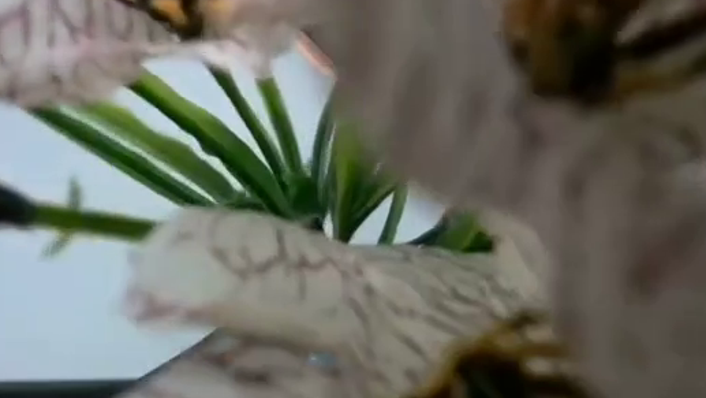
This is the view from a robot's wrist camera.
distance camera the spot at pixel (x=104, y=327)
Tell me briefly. 27.1cm from the camera.
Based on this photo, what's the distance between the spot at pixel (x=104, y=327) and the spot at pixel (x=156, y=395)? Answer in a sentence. I'd say 28.3cm.
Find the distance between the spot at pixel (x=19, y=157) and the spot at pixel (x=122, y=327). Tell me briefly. Around 13.6cm.
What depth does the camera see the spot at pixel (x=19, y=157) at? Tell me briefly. Roughly 29.2cm from the viewpoint.
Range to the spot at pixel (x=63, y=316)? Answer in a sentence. It's roughly 26.5cm from the lens.
